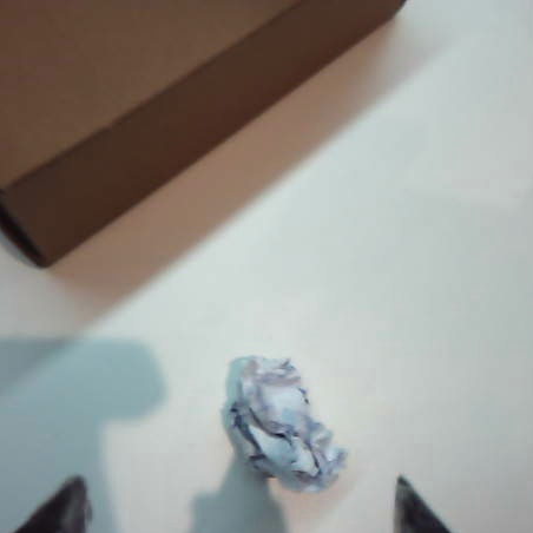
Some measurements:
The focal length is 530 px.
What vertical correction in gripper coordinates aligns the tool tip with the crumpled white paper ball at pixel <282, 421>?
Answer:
down 2.0 inches
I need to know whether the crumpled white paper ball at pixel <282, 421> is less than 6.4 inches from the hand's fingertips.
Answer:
yes
